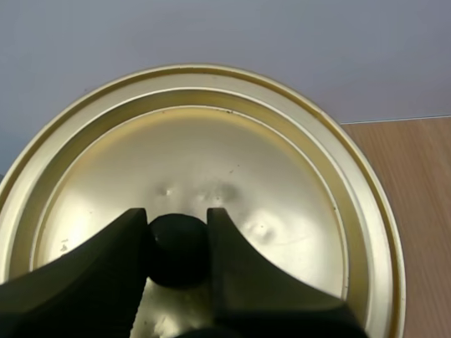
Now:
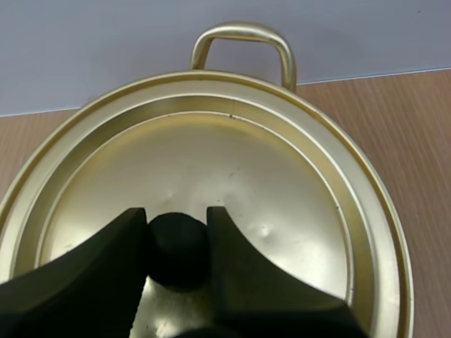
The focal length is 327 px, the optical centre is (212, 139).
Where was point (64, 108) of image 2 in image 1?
hidden
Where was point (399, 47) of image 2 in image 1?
[367, 104]
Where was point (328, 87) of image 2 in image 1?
hidden
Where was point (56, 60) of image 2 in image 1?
hidden
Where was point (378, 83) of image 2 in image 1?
[355, 128]
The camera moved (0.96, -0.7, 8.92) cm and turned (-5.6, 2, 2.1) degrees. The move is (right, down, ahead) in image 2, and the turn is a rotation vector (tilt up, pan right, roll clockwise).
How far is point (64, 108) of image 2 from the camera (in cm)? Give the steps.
Match in image 1: hidden, so can't triangulate
Depth by eye: about 26.9 cm
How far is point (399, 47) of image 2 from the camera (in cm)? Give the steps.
Match in image 1: (367, 104)
Lens distortion: small
Corrected for the turn = (367, 104) rotated by (5.6, -2, -2.1) degrees = (354, 67)
Disparity in x = 354 - 399 = -45 px
Pixels from centre = 354 - 212 = 142 px
Depth = (focal length * move right - pixels from centre * move ahead) / disparity = (327 * 0.96 - 142 * 8.92) / (-45) = (313.92 - 1266.64) / (-45) = -952.72 / (-45) = 21.2 cm
